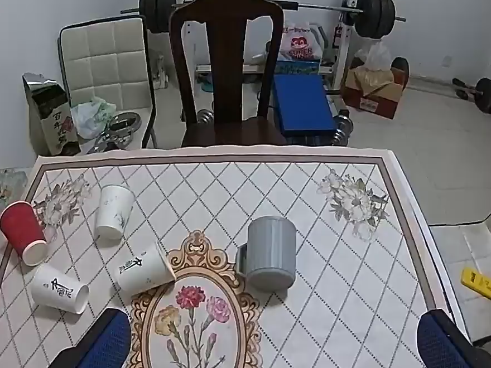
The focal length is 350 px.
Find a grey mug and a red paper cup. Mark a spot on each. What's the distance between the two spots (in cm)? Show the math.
Grey mug: pixel (265, 261), depth ≈ 50.9 cm
Red paper cup: pixel (20, 228), depth ≈ 50.7 cm
Offset in the image plane ≈ 45.3 cm
Depth offset = 50.9 - 50.7 = 0.2 cm
Distance = √(offset in the image plane² + depth offset²) = √(45.3² + 0.2²) = 45.3 cm
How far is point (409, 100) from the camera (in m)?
2.359
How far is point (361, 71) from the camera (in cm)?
198.9
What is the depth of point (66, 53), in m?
1.133
